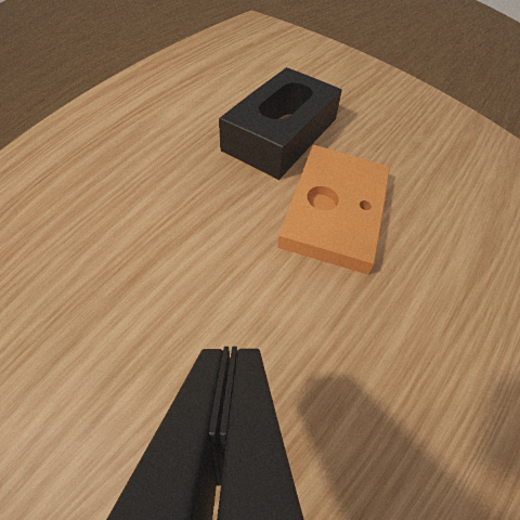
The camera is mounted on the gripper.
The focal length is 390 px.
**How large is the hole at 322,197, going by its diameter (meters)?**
0.016 m

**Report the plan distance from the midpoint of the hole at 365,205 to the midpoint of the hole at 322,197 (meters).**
0.022 m

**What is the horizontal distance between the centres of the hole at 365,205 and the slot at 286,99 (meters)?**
0.076 m

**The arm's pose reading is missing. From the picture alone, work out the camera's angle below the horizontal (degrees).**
59°

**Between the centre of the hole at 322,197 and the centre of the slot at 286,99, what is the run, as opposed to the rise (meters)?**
0.064 m

